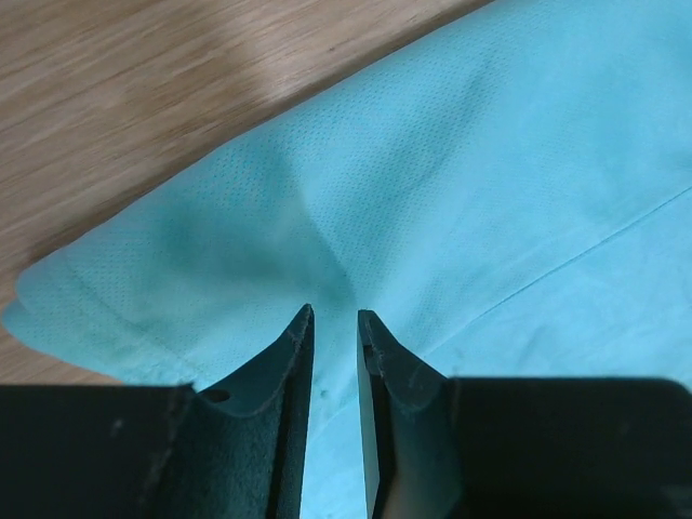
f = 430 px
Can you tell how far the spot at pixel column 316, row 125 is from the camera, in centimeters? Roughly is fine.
13 cm.

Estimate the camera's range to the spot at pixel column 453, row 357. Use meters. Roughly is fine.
Roughly 0.22 m from the viewpoint.

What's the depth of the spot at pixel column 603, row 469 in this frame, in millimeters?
I'd estimate 30 mm.

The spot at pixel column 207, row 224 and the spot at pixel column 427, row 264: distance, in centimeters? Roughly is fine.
It comes to 9 cm.

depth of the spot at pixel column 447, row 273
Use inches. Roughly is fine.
7 in.

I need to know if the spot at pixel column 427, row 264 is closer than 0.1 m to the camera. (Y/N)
N

